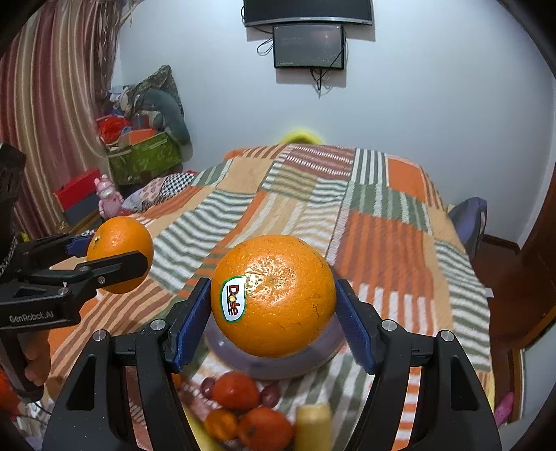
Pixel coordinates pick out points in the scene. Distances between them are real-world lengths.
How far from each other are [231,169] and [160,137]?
1.163 metres

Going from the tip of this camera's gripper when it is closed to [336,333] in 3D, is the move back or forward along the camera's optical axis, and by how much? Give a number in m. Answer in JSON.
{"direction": "forward", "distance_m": 0.093}

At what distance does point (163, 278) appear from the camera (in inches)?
13.03

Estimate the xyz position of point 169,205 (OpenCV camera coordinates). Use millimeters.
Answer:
(-252, -62, 483)

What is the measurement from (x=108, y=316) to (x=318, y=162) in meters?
0.595

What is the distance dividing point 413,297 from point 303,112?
1214 mm

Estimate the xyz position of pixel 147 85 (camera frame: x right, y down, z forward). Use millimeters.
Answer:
(-931, -1085, 1131)

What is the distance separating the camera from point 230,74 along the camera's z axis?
111.4cm

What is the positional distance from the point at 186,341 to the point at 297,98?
4.408 ft

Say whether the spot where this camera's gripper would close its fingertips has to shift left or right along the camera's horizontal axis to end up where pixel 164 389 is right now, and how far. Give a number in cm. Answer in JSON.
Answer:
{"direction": "left", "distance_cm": 3.2}

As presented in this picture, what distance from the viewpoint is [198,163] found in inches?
64.16

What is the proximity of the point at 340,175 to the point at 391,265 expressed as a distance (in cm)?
30.2

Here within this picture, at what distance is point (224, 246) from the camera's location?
0.381m

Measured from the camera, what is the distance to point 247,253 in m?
0.103

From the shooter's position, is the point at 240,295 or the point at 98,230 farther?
the point at 98,230

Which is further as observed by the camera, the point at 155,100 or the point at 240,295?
the point at 155,100

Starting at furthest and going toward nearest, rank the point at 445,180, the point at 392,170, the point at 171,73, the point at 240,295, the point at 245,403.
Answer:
1. the point at 171,73
2. the point at 445,180
3. the point at 392,170
4. the point at 245,403
5. the point at 240,295

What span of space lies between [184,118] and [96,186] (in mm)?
898

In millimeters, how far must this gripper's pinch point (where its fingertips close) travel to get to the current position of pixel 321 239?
256

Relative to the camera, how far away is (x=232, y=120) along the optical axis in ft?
4.341

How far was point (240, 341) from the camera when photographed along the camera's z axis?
0.088 meters

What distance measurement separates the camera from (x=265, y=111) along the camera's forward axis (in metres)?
1.221

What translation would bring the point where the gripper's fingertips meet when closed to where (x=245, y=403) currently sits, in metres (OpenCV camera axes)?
(-0.025, 0.127, 0.023)

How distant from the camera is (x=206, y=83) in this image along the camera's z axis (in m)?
1.187

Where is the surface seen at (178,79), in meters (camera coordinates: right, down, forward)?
(-0.703, -1.134, 1.208)

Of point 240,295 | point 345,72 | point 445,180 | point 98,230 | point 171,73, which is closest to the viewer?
point 240,295
